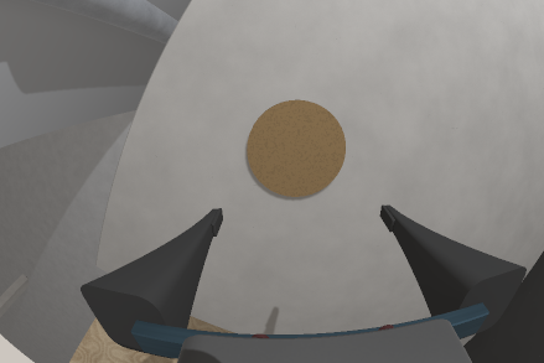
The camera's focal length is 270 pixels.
If the jaws kept going straight ahead, would they pass within 40 mm of the spot at pixel 234,191?
nope
From the tips of the fingers, how far forward along the approach axis is the coaster @ 296,148?
116 mm
fingertips to the spot at pixel 234,191, forward component along the approach axis only?
115 mm
How far apart sideways are the gripper tips and the spot at pixel 408,276, and in what direction?
159 mm to the right
Q: how far are the fingertips from the spot at pixel 408,300?
309 mm
Would the gripper still be short of the spot at pixel 408,276 after advancing 82 mm in the direction it points?
yep
